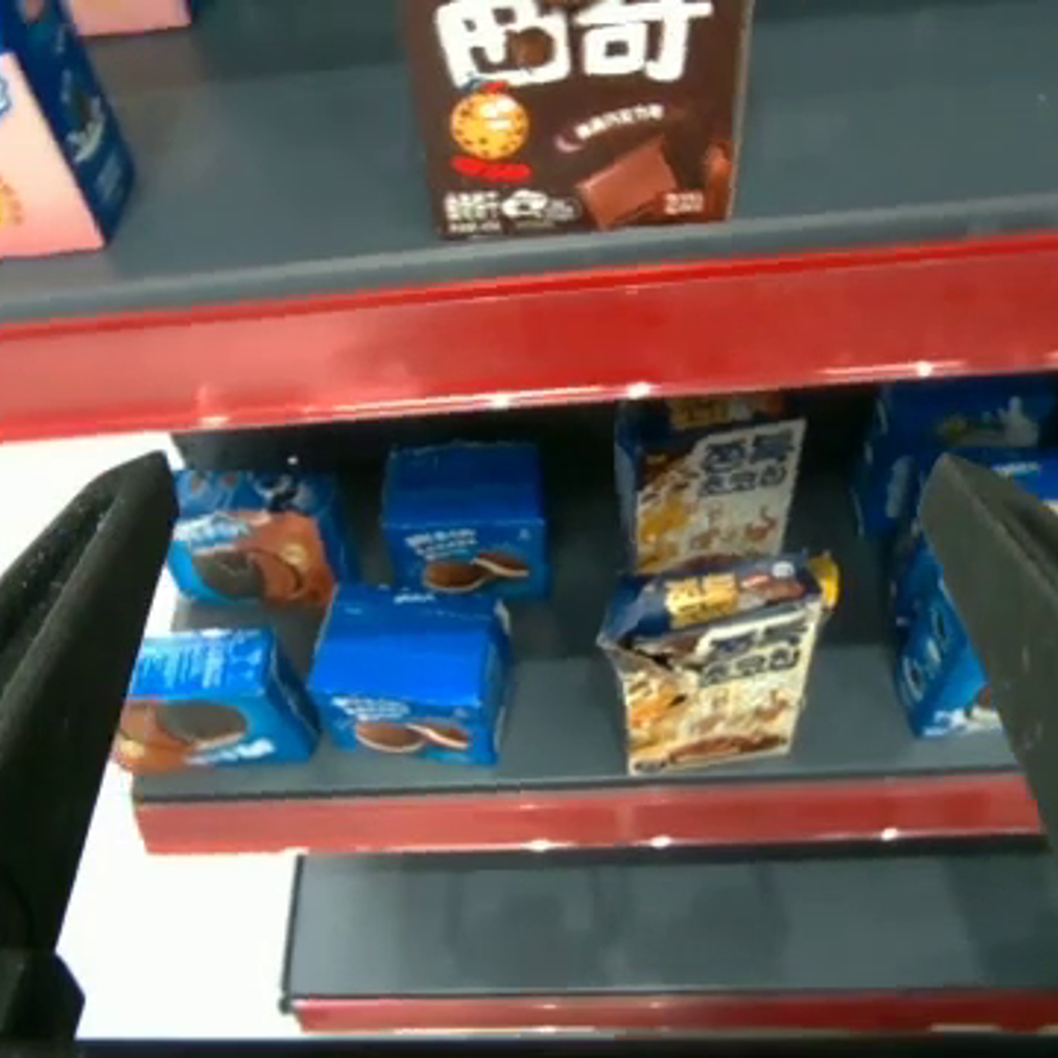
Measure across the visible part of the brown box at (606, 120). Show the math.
True size: about 7.5 cm
Endpoints: (418, 120), (739, 120)
Apparent size = 739 - 418 = 321 px
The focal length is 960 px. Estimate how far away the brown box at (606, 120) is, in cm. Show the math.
Depth = focal length * true size / apparent size = 960 * 7.5 / 321 = 22.4 cm
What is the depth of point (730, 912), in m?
0.88
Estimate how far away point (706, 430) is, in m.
0.55
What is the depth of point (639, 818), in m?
0.60
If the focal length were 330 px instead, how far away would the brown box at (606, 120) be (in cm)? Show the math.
Depth = focal length * true size / apparent size = 330 * 7.5 / 321 = 7.7 cm
